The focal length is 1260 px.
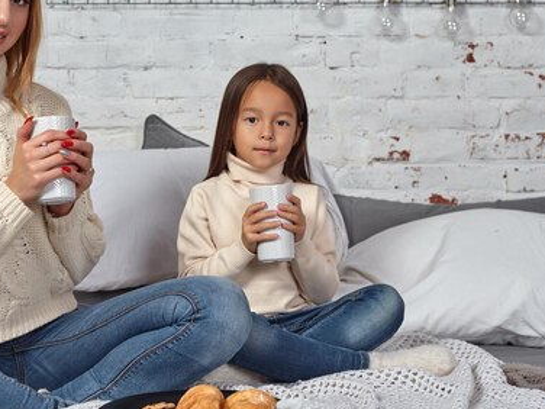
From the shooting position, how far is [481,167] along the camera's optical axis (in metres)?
2.91

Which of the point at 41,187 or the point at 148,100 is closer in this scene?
the point at 41,187

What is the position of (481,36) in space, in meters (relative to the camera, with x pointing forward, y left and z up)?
(2.88, -0.47, 0.38)

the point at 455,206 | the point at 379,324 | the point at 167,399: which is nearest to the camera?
the point at 167,399

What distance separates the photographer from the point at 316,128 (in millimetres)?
2916

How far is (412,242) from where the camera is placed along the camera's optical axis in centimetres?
251

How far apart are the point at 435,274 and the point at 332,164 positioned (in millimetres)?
579

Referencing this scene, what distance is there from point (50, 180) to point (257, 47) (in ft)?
4.11

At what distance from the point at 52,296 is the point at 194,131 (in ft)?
3.35

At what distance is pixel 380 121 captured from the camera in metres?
2.91

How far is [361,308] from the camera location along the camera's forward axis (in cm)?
212

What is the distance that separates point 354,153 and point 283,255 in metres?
0.96

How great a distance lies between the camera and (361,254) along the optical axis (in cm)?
256

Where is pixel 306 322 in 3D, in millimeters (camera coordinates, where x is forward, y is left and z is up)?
(2161, -58, -201)

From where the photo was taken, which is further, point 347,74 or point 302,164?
point 347,74

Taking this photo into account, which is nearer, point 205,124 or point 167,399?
point 167,399

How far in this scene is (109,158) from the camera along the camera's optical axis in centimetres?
257

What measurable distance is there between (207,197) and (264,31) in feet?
2.36

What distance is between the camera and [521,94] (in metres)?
2.89

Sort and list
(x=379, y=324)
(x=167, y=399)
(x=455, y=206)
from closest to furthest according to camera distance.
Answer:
(x=167, y=399), (x=379, y=324), (x=455, y=206)

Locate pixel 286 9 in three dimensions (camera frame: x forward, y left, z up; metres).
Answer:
(2.89, -0.03, 0.45)

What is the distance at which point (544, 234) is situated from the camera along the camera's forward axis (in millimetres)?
2502

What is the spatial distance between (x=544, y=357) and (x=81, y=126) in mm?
1244
